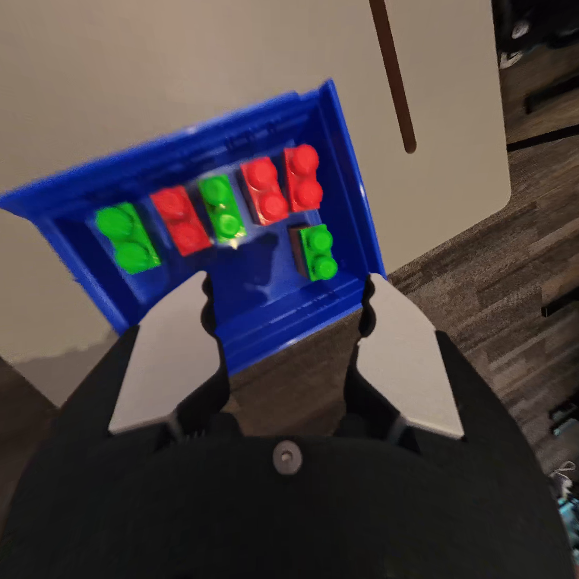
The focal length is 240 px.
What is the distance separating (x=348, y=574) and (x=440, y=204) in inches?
17.91

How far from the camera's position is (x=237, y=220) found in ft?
0.785

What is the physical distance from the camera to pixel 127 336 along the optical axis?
8.2 cm

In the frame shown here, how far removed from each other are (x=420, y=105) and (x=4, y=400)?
5.288 feet

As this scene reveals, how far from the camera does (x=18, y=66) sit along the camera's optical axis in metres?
0.228

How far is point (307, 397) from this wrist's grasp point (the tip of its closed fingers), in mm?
1362

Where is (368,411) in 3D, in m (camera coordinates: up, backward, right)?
(-0.035, -0.069, 0.023)

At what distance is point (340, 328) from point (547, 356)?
172.5cm

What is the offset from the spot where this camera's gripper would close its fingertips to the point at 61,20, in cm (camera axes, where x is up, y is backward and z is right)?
(24.3, -8.4, -21.3)

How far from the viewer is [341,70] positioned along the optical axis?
300 mm

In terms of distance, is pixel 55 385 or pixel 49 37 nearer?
pixel 49 37

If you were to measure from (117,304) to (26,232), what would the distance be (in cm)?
12.4

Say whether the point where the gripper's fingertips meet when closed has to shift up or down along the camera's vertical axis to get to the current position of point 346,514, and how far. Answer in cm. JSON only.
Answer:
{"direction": "down", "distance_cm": 4.8}

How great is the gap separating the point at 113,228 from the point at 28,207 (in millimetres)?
59

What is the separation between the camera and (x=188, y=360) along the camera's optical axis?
7.4 centimetres

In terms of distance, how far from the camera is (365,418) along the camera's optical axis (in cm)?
7.1

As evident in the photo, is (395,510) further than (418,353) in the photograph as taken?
No

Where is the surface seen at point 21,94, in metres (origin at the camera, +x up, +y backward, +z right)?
(0.187, -0.233, -0.257)

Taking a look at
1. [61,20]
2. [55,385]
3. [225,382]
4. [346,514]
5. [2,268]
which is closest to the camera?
[346,514]

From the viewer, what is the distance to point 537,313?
1635 mm

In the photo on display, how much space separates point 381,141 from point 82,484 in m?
0.412

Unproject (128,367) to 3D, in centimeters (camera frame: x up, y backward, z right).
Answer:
(-2.3, -7.2, -4.7)

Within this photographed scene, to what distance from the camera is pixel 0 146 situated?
23.8 cm

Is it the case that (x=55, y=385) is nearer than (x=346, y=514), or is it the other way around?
(x=346, y=514)

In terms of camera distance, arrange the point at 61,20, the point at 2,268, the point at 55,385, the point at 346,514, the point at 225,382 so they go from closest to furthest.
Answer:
the point at 346,514, the point at 225,382, the point at 61,20, the point at 2,268, the point at 55,385

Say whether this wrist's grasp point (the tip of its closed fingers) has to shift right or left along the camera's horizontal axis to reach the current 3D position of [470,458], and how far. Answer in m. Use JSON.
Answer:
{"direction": "right", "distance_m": 0.040}

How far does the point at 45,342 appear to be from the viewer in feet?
0.954
